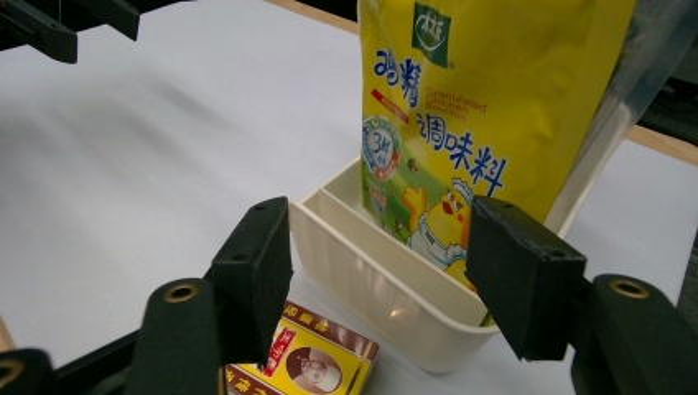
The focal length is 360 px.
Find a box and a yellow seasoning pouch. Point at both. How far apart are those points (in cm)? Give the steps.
Box: pixel (415, 305), depth ~ 15.8 cm
Yellow seasoning pouch: pixel (488, 71), depth ~ 13.5 cm
Difference in the image plane ~ 9.8 cm
Depth difference = 15.8 - 13.5 = 2.3 cm
Total distance = sqrt(difference in the image plane**2 + depth difference**2) = sqrt(9.8**2 + 2.3**2) = 10.1 cm
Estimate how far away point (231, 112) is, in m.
0.404
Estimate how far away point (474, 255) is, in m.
0.096
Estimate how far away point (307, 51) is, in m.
0.509
